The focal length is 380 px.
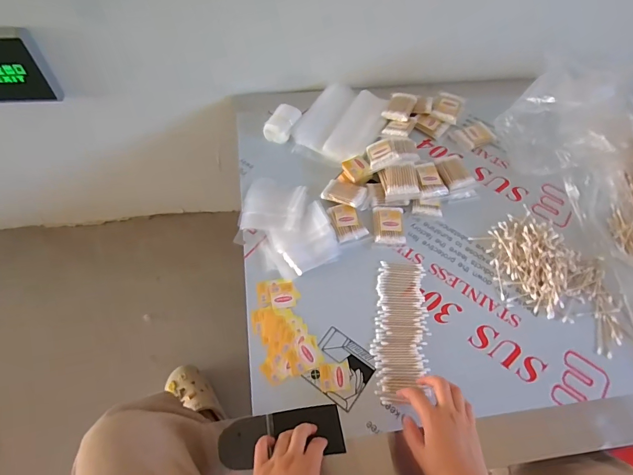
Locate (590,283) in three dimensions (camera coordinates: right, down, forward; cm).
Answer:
(47.0, 7.9, 65.2)

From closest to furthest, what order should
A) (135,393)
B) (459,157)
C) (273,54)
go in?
(459,157), (273,54), (135,393)

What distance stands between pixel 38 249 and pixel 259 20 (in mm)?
882

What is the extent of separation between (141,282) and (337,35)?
33.17 inches

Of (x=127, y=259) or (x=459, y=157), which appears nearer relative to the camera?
(x=459, y=157)

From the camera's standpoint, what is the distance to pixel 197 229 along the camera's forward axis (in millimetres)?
1153

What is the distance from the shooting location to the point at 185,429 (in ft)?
1.774

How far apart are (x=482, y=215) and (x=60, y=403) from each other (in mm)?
1131

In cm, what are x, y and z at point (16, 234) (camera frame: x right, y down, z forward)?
(-86.3, -0.8, 109.3)

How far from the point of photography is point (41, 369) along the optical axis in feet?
3.283

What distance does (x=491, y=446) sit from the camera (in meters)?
0.599

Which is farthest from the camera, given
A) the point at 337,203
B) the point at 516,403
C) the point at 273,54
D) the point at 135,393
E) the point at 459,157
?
the point at 135,393

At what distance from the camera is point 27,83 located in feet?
2.390

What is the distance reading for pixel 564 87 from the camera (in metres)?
0.711

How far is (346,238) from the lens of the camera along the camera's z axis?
0.667 meters

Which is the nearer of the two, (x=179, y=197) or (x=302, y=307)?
(x=302, y=307)

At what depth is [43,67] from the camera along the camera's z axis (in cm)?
72.2

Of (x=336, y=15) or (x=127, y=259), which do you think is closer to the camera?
(x=336, y=15)

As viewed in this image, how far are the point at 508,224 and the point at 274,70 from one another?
0.617 m

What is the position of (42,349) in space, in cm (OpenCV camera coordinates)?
(-74.5, 30.3, 103.2)

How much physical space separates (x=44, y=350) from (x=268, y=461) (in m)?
0.896

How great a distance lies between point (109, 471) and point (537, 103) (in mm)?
796

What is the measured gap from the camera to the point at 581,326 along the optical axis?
615mm
